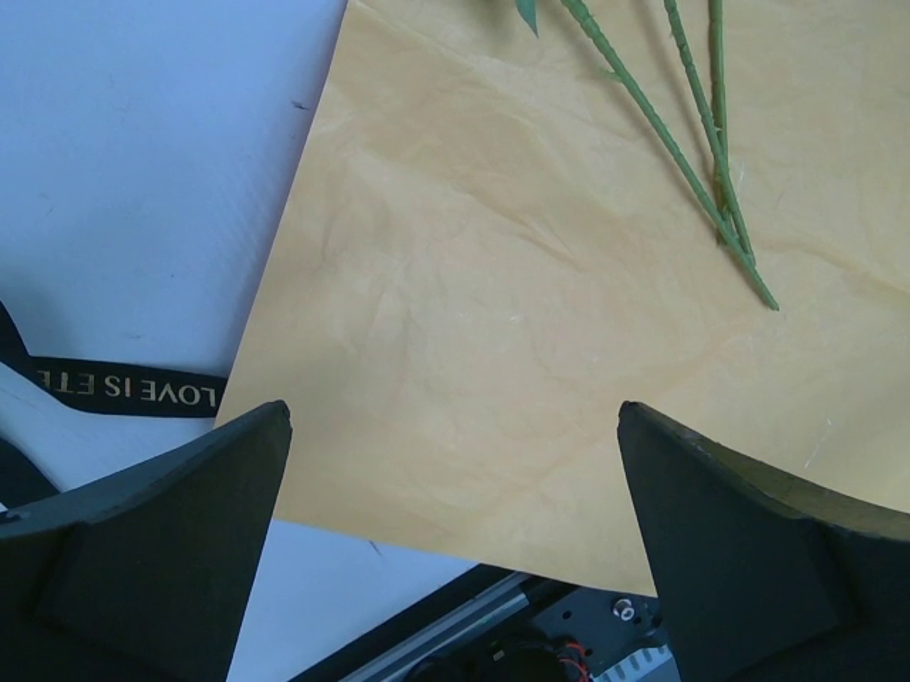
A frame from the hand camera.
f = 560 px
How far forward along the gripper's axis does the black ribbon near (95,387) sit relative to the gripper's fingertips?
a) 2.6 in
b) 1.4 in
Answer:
a
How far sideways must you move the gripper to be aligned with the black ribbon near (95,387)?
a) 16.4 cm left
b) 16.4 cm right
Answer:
a
